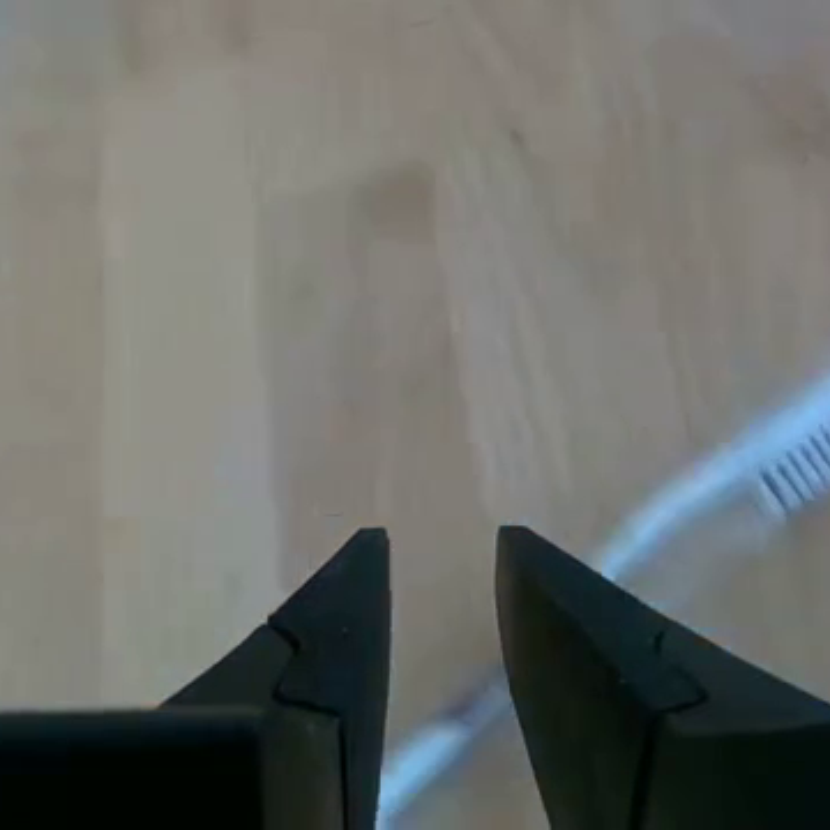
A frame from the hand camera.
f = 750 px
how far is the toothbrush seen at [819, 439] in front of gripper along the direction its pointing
41 mm
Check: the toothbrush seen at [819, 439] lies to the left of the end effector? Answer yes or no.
No
